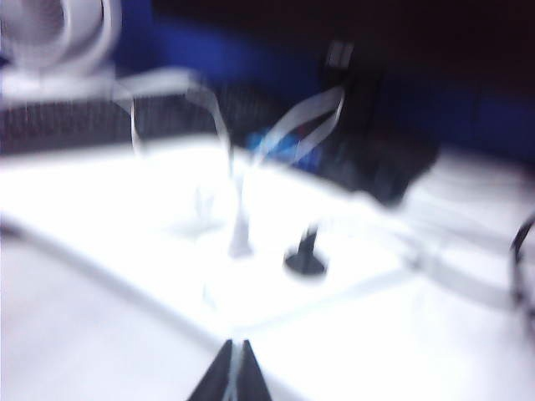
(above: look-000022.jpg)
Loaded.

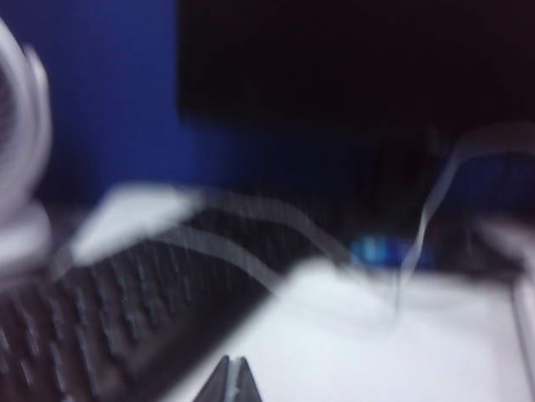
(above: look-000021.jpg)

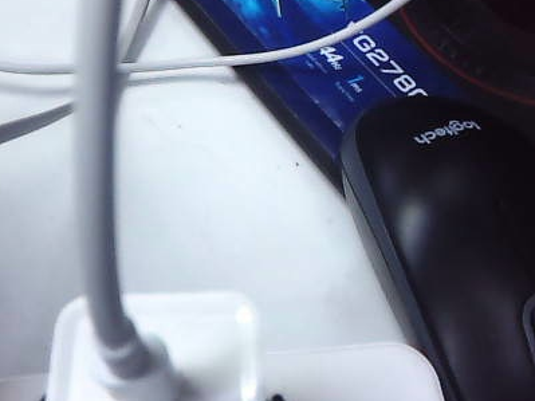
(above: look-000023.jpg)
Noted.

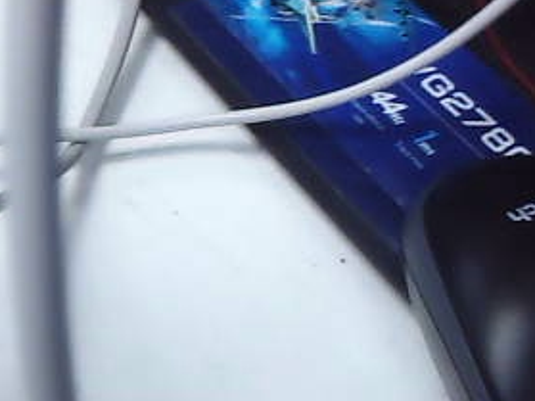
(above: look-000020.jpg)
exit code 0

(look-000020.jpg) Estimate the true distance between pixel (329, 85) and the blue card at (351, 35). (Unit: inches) 0.7 in
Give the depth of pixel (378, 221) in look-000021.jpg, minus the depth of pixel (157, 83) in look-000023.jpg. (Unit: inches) 12.5 in
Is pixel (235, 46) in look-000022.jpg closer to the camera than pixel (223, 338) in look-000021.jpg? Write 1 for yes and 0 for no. 0
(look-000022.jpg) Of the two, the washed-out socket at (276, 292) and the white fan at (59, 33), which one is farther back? The white fan
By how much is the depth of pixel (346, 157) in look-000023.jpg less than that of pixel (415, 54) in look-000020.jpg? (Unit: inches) 1.8 in
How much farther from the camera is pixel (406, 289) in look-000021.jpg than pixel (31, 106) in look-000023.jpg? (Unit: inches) 8.0 in
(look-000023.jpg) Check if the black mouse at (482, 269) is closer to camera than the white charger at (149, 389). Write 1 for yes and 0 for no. 0
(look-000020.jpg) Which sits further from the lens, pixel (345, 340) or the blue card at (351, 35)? The blue card at (351, 35)
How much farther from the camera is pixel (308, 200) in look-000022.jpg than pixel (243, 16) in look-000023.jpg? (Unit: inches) 10.0 in
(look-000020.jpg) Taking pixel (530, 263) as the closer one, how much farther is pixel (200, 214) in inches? 1.8 in
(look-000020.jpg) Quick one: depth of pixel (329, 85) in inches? 8.6 in
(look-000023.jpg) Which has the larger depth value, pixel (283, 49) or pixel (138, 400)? Pixel (283, 49)
